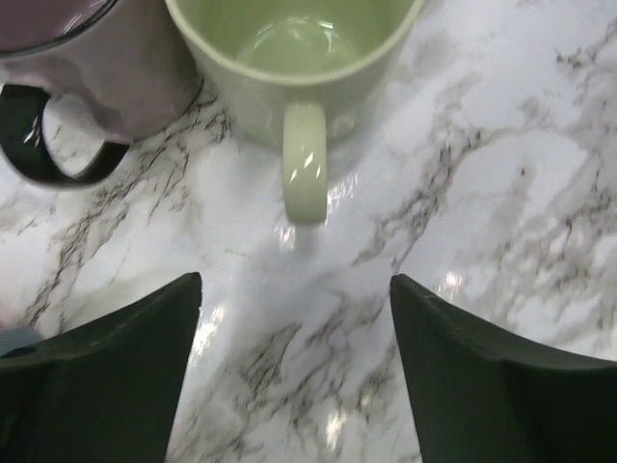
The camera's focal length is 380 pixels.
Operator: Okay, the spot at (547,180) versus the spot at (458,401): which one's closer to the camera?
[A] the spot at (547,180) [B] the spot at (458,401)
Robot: [B]
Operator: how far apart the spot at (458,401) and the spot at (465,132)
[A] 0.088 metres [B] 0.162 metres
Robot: [B]
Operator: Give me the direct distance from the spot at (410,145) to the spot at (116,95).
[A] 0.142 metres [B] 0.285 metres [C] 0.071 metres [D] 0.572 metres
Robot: [A]
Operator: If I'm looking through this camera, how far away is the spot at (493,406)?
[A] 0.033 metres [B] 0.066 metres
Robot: [B]
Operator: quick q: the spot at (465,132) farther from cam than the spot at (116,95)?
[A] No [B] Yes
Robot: [B]
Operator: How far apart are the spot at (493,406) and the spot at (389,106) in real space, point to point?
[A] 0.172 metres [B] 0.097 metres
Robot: [A]
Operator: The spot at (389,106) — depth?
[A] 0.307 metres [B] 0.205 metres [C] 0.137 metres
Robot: [B]
